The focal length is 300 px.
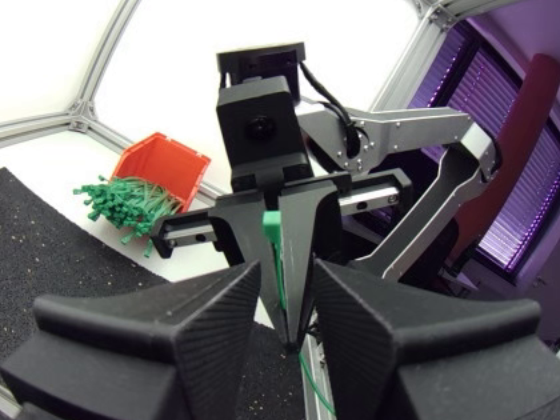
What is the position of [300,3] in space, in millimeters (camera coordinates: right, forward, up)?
(49, 614, 504)

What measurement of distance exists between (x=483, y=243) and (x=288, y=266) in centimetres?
335.6

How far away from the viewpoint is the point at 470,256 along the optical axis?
1.665 meters

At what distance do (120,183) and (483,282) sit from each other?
129.63 inches

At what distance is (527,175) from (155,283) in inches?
136.72

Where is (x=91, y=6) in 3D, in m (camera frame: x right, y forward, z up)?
(-0.449, 0.482, 0.463)

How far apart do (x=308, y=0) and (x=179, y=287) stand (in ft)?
2.503

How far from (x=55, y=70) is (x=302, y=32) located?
2.004 ft

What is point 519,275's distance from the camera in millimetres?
2721

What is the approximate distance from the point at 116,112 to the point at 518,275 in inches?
158.19

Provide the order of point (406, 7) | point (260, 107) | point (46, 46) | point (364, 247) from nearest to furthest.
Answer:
point (260, 107) < point (46, 46) < point (406, 7) < point (364, 247)

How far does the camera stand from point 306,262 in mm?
129

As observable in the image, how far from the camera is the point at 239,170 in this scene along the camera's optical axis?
0.179m

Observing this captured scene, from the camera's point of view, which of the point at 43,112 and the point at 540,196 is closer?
the point at 43,112

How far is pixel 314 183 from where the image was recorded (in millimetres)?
170

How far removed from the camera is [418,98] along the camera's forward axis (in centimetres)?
231.7

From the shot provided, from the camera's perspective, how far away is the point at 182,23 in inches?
24.64

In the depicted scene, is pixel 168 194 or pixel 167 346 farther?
pixel 168 194

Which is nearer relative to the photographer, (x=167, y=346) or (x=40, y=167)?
(x=167, y=346)

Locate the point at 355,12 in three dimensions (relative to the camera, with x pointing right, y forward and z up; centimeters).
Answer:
(18.8, 62.2, 49.0)

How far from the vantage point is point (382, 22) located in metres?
0.630

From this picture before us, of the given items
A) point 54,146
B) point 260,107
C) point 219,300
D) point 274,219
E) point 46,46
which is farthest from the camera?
point 54,146

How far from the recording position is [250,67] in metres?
0.184
